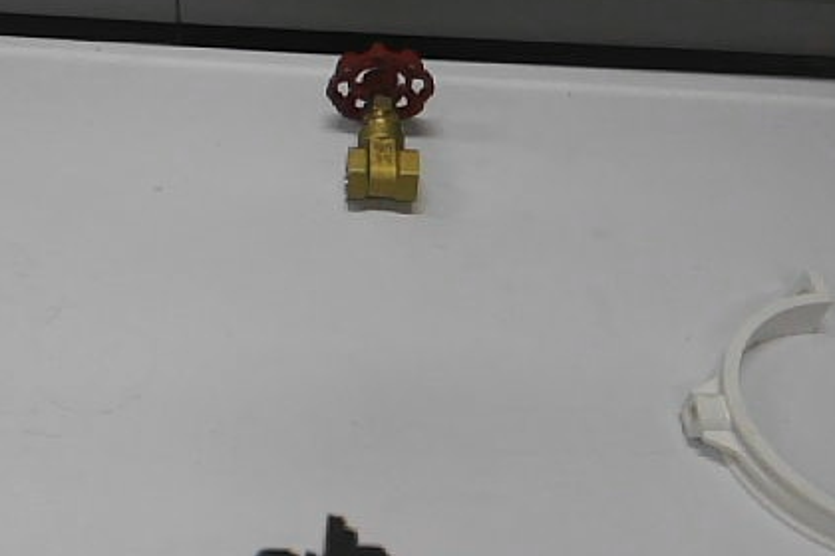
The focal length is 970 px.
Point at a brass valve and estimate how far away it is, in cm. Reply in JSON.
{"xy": [380, 86], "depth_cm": 48.1}
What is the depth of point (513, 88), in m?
0.533
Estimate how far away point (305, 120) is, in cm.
50.6
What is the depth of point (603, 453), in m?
0.390
